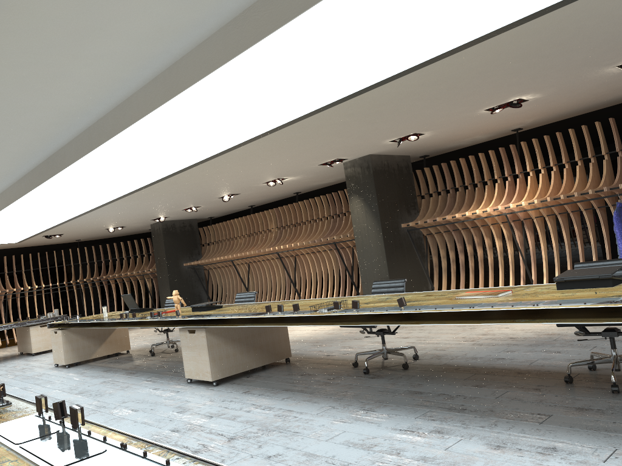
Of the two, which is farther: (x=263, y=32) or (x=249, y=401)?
(x=249, y=401)

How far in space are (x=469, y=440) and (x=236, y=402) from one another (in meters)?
2.39

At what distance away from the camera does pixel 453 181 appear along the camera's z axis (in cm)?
1670

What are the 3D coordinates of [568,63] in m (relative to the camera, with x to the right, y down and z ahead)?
(2.61, -1.63, 5.46)

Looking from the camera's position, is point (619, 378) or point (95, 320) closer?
point (619, 378)

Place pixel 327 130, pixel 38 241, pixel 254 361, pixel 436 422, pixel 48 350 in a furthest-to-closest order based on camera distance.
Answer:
1. pixel 38 241
2. pixel 48 350
3. pixel 327 130
4. pixel 254 361
5. pixel 436 422

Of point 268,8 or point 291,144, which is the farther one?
point 291,144

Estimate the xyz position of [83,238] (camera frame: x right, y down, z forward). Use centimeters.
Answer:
(-686, 45, 1623)

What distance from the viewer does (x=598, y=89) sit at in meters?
6.80

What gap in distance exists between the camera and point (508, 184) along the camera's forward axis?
28.2 ft

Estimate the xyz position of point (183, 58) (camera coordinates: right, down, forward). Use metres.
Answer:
(-0.91, -1.18, 3.84)

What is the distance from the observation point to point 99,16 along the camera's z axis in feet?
10.2

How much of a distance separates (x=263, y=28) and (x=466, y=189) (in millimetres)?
14140

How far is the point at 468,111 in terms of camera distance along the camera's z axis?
6934 mm

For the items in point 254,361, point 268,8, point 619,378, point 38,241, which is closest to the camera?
point 268,8

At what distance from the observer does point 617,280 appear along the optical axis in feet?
11.3

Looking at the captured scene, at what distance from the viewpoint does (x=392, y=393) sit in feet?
14.6

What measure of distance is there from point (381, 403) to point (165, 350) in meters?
5.95

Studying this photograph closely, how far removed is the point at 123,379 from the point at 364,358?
10.6ft

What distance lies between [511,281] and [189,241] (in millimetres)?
9190

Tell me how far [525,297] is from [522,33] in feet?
7.42

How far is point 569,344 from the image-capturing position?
528 cm

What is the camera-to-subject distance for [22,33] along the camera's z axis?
3169mm
